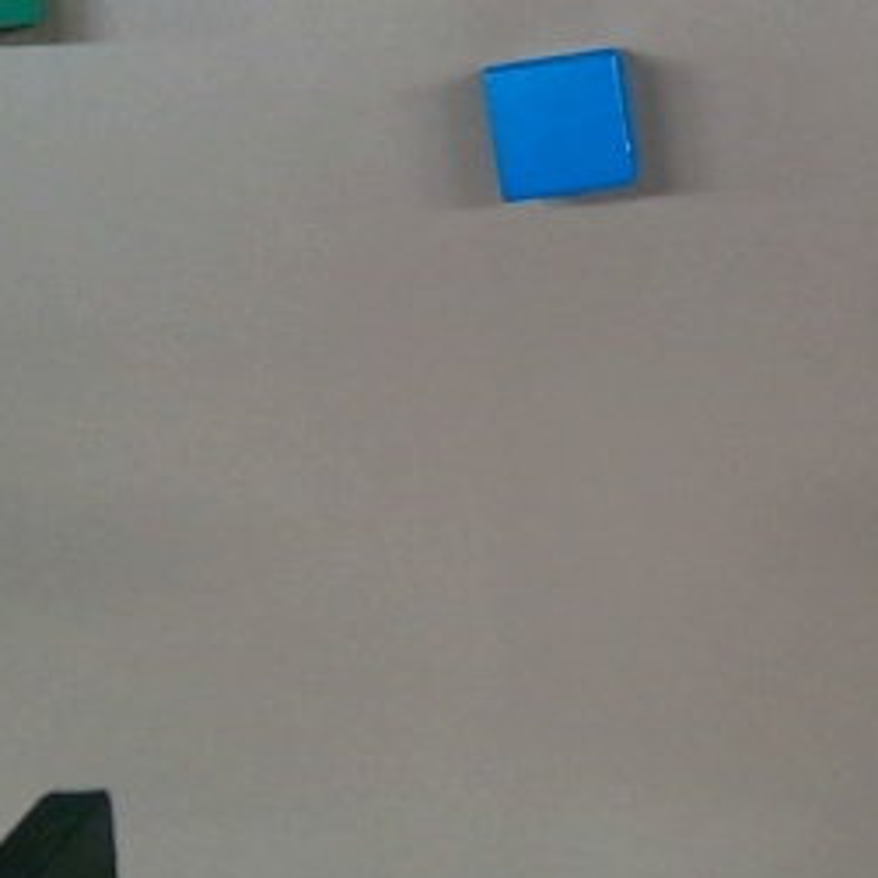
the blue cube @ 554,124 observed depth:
0.501 m
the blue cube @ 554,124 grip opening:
0.053 m
